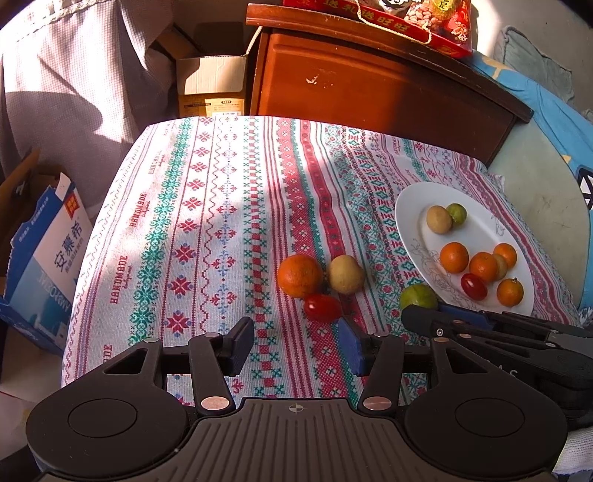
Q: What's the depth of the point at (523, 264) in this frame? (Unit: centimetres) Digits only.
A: 26.5
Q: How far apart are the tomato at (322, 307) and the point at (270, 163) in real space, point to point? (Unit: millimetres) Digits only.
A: 180
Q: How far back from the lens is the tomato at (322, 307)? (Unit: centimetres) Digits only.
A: 18.5
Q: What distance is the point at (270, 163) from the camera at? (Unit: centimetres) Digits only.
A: 29.2
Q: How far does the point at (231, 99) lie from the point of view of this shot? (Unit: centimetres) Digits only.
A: 44.7
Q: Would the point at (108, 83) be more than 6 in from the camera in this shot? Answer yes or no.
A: yes
